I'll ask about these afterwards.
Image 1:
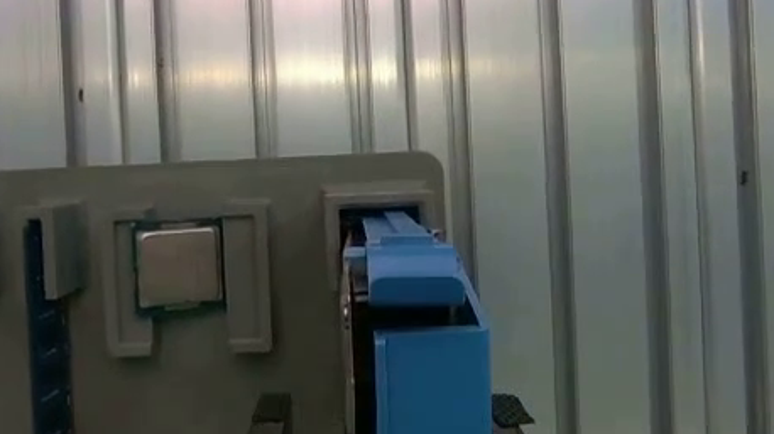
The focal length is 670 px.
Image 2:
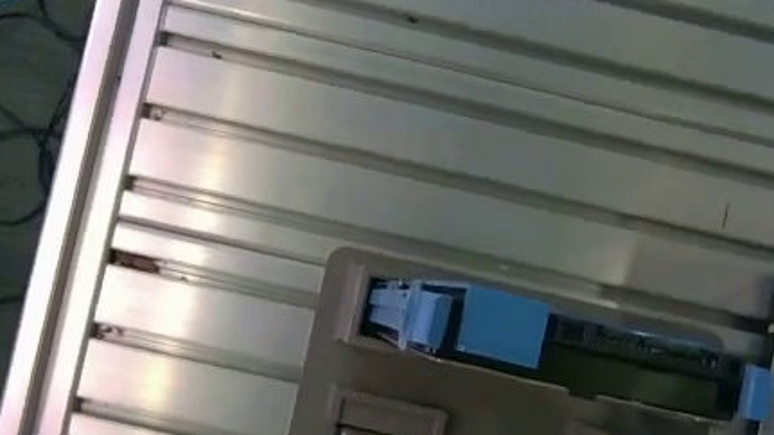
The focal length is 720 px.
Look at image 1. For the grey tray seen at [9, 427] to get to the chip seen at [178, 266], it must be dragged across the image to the right.
